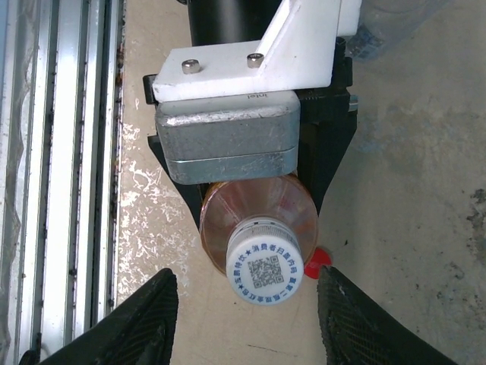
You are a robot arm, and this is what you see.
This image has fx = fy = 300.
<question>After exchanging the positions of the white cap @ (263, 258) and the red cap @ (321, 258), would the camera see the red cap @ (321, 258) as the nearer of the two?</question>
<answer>yes</answer>
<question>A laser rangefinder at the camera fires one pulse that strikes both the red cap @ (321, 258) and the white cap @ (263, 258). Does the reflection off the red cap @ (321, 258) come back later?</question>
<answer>yes</answer>
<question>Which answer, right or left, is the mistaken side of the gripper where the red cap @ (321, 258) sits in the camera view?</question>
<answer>left</answer>
